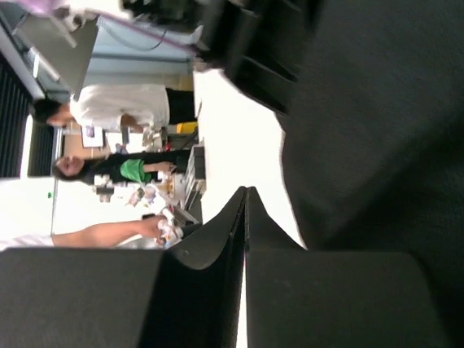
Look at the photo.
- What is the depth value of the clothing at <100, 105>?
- Its depth is about 2.394 metres.
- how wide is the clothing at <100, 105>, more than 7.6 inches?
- yes
